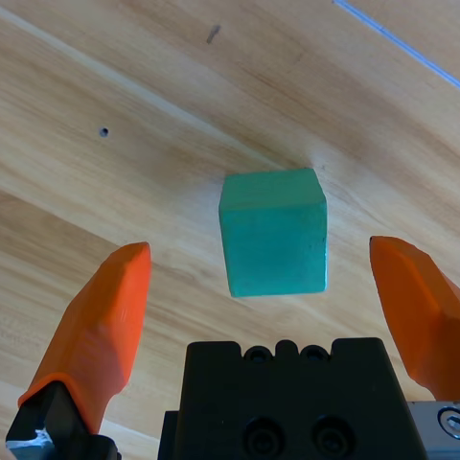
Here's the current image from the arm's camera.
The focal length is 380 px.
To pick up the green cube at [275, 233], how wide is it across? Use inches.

1.6

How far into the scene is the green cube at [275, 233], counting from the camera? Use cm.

14.3

